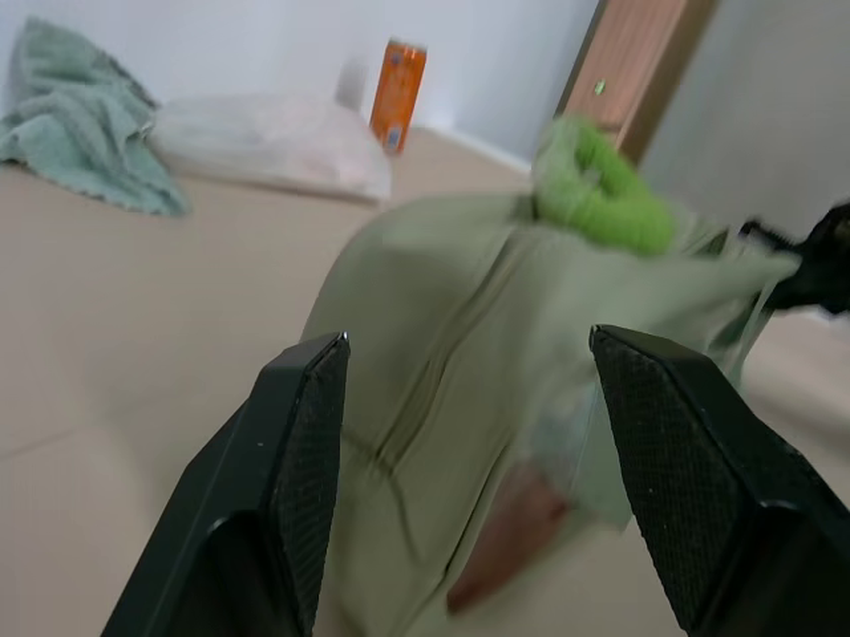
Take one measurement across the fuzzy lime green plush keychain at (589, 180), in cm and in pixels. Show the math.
Physical size ≈ 5.7 cm
Edges: (537, 158), (674, 218)
Size in pixels = √((674 − 537)² + (218 − 158)²) = 150 px
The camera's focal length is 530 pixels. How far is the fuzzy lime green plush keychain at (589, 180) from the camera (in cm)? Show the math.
Distance from the camera = focal length × physical size ÷ size in pixels = 530 × 5.7 ÷ 150 = 20.1 cm
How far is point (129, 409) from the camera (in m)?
0.252
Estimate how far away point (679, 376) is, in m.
0.074
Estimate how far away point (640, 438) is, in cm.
8.2
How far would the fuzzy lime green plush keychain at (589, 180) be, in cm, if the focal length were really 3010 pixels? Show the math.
Distance from the camera = focal length × physical size ÷ size in pixels = 3010 × 5.7 ÷ 150 = 114.4 cm
